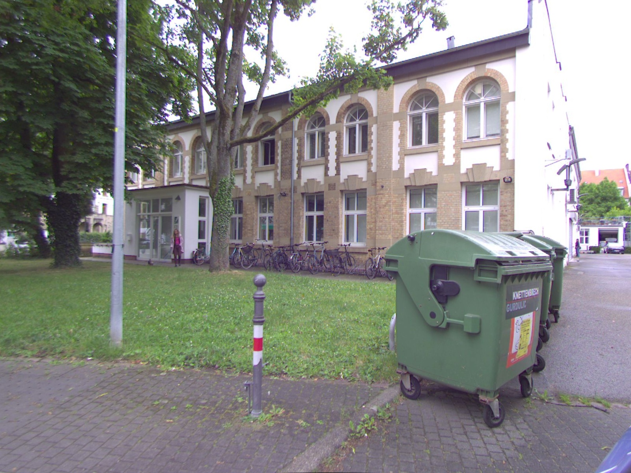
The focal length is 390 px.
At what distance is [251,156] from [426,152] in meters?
8.92

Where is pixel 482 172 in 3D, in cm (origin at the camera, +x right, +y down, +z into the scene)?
(563, -209, 1293)

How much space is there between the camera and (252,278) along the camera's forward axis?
34.9 ft

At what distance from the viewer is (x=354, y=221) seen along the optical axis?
641 inches

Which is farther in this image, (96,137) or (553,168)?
(553,168)

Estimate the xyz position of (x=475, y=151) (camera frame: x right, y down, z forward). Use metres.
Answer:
(5.48, -2.82, 13.20)

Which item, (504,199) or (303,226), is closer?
(504,199)

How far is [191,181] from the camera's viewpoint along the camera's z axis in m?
22.2

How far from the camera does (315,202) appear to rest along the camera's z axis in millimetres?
17439

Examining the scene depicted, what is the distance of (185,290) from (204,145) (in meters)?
6.15

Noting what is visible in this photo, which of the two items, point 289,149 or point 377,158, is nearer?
point 377,158

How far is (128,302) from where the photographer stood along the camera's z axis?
281 inches

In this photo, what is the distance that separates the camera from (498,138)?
1279 centimetres

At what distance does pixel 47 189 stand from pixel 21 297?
6.36 meters

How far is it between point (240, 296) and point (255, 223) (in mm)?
11880

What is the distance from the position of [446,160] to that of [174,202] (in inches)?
517

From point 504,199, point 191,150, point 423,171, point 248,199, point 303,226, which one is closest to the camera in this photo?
point 504,199

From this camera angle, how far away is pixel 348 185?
16.1 meters

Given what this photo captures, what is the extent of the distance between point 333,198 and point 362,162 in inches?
76.6

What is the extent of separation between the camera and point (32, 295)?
7.85 meters

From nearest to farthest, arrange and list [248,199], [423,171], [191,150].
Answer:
[423,171] → [248,199] → [191,150]

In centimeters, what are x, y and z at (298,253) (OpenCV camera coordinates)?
(-67, 64, 1568)

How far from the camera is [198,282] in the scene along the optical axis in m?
9.80
